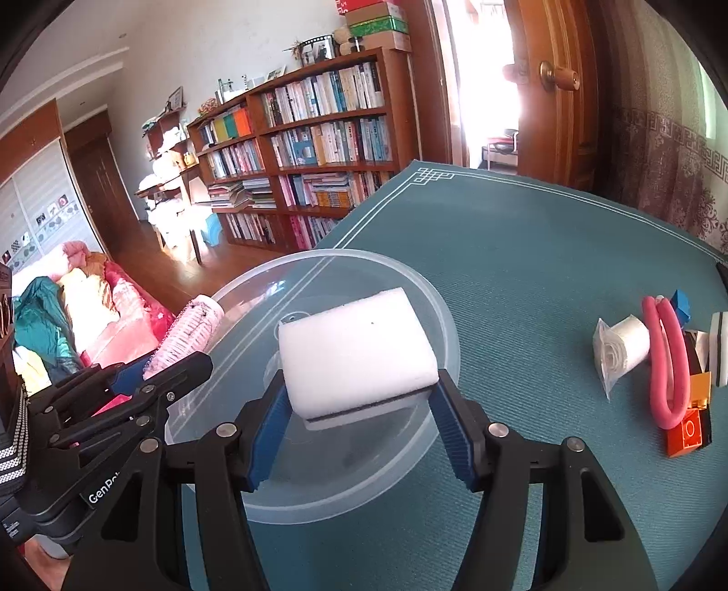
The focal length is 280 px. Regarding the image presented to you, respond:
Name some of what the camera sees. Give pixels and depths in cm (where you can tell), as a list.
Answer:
- teal worktop [523, 254]: 25.6 cm
- wrapped white roll [621, 348]
- white sponge block [357, 352]: 10.7 cm
- bent pink foam curler [666, 358]

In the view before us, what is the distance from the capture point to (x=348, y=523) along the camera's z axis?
121 millimetres

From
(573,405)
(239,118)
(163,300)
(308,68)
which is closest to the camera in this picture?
(573,405)

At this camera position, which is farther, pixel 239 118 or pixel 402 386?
pixel 239 118

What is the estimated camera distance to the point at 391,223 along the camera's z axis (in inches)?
13.43

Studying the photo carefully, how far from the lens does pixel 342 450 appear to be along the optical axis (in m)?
0.15

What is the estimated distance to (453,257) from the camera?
10.72 inches

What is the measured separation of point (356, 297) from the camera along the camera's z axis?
0.807 feet

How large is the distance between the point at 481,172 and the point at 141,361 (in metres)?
0.55

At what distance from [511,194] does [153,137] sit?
3034 millimetres

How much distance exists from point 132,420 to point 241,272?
1801 mm

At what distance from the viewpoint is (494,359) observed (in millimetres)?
182

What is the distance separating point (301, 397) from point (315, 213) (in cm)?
147.6

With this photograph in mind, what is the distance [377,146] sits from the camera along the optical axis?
3.509 ft

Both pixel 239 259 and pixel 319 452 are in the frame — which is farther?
pixel 239 259

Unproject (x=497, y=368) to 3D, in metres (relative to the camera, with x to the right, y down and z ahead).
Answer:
(0.097, 0.045, 0.176)

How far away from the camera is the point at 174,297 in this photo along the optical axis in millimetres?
1705

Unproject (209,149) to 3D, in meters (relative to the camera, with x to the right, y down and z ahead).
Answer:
(-1.053, -1.084, 1.546)
